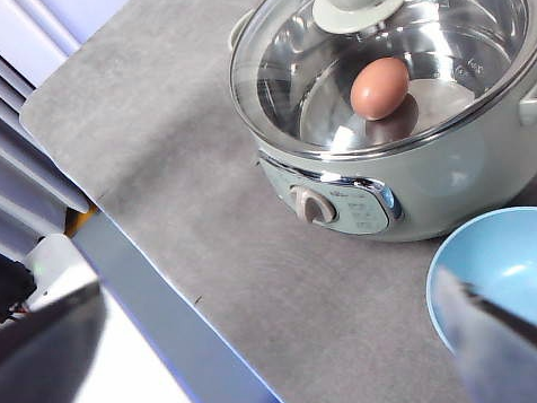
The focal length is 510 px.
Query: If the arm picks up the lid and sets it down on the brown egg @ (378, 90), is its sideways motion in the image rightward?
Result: no
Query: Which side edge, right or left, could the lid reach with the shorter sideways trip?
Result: right
